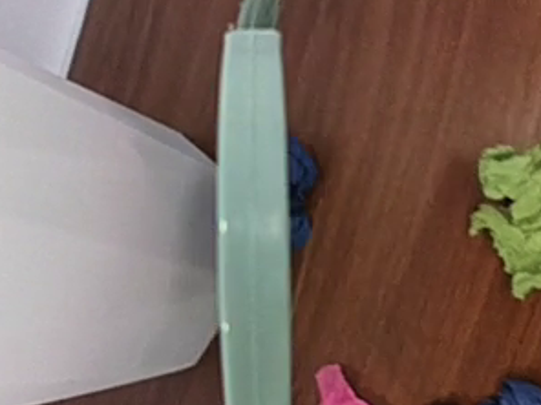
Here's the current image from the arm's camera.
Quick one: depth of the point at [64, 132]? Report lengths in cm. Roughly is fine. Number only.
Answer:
26
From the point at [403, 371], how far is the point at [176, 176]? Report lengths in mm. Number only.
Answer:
153
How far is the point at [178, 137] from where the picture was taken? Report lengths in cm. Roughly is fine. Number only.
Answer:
38
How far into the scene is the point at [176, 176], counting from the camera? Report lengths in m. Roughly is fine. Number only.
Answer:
0.32
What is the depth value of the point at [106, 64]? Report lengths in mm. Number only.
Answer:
462
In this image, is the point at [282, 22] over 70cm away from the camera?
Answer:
no
